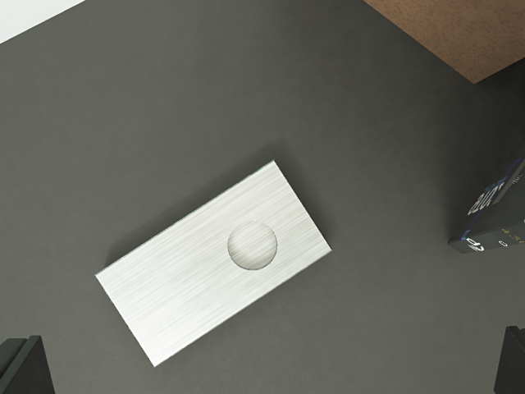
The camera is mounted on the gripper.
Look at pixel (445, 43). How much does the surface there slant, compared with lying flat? Roughly 90 degrees
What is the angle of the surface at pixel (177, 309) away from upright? Roughly 90 degrees
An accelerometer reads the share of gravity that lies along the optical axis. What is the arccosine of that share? Roughly 3 degrees
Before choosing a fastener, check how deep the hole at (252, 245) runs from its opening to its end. Roughly 5mm
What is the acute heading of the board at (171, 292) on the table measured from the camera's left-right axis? Roughly 33 degrees
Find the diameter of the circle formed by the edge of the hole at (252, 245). Roughly 18mm
